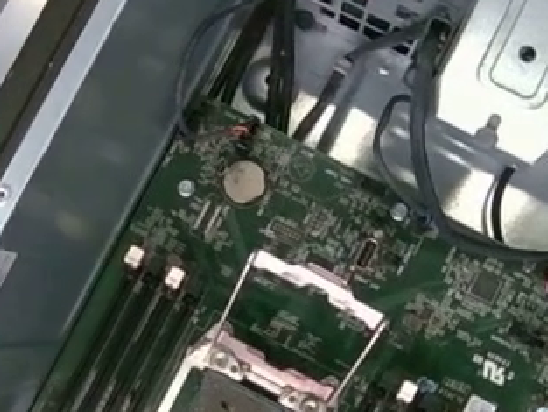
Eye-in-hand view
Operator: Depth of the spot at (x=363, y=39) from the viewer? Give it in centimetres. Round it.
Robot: 35 centimetres.
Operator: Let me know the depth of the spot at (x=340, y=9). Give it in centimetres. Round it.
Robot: 34 centimetres.
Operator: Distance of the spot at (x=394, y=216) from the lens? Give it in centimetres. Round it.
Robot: 33 centimetres.
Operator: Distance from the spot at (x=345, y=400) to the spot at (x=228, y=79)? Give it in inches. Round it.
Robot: 7 inches.
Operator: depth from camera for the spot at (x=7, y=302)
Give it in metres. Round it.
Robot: 0.23 metres.
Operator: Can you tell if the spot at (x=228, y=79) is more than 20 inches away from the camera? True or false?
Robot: False.
